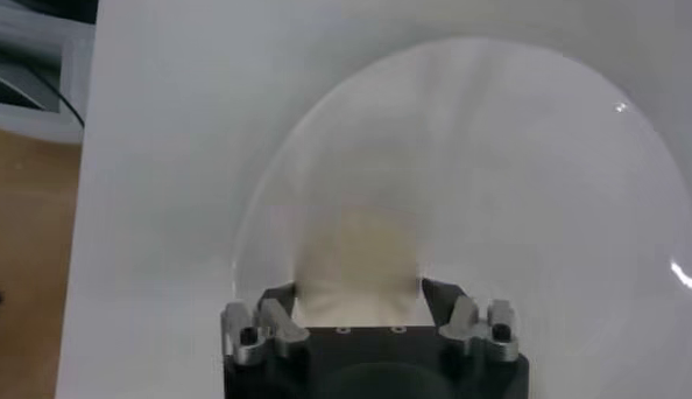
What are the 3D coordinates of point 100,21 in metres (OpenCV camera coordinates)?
(-0.149, -0.108, 0.233)

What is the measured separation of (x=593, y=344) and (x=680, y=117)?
181mm

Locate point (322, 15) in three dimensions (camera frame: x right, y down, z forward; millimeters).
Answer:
(-16, -119, 250)

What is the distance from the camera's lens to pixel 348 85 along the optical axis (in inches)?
9.79

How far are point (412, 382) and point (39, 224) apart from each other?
3.362ft

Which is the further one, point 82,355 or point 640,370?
point 640,370

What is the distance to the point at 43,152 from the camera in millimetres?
852

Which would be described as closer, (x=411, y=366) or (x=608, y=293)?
(x=411, y=366)

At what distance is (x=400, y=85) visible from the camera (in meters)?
0.245

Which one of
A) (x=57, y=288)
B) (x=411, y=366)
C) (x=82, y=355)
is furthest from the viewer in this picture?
(x=57, y=288)

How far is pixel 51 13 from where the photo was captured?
2.301 ft

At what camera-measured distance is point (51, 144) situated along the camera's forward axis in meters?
0.848

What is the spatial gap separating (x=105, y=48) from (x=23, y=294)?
3.004 ft

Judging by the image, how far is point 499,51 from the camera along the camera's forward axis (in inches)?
9.99

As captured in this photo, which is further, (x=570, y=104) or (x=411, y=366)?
(x=570, y=104)

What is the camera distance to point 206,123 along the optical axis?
24.3 cm

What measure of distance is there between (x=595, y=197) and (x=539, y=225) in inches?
1.79

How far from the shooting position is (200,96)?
242 millimetres

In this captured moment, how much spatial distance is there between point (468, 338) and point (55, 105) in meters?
0.879

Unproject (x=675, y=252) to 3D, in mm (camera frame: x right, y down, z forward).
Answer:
(244, 39, 284)

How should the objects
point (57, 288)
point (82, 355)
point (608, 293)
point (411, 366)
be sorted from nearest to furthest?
point (411, 366) < point (82, 355) < point (608, 293) < point (57, 288)

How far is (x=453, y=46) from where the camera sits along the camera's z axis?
0.815ft

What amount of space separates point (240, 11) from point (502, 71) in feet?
0.567
